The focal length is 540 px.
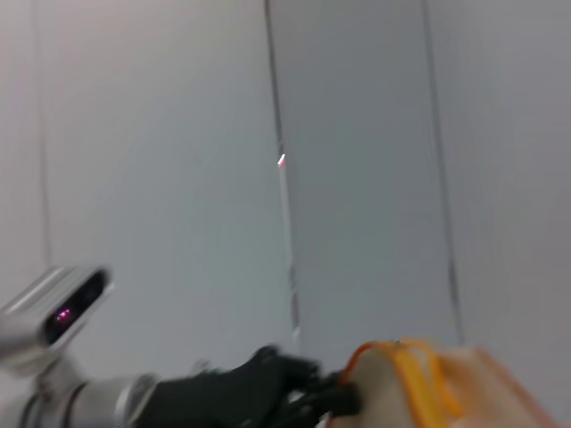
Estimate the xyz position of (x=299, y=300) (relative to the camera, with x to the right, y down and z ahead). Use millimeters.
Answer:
(14, 153, 973)

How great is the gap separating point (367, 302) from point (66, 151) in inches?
19.86

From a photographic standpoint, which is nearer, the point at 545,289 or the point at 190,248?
the point at 545,289

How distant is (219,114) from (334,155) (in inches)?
9.16

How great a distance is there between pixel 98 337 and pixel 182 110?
1.285 ft

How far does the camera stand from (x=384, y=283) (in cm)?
77.6

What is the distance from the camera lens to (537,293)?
57.3cm

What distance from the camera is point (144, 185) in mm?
876

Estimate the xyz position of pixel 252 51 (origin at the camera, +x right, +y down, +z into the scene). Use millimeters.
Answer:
(-73, -302, 997)

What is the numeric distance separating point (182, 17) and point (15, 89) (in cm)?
30.1

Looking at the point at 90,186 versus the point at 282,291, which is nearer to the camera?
the point at 90,186

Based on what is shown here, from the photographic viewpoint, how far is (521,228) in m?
0.584

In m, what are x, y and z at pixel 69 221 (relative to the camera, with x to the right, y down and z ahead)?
(-0.331, 0.009, 0.811)

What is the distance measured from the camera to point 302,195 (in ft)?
3.108

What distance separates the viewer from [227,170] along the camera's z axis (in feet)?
3.140

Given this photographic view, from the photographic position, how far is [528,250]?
0.578m

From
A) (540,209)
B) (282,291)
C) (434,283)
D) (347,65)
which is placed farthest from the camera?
(282,291)

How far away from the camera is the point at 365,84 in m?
0.786

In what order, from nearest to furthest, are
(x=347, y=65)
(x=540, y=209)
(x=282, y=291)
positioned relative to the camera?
(x=540, y=209), (x=347, y=65), (x=282, y=291)

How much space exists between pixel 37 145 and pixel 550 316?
0.710 metres

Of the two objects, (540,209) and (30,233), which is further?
(30,233)

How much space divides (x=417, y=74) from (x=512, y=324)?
0.328m

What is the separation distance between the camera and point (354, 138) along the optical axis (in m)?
0.814
